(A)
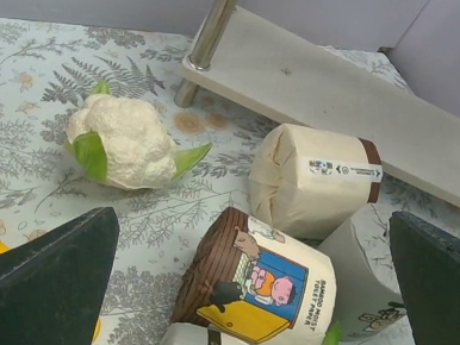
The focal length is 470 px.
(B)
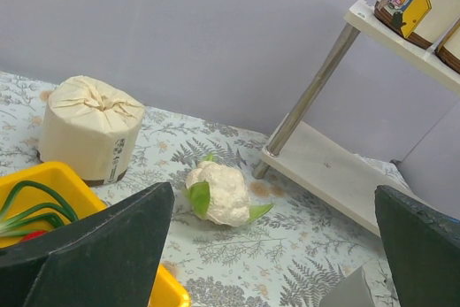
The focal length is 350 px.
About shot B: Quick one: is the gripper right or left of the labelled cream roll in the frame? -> right
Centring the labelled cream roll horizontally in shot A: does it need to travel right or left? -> left
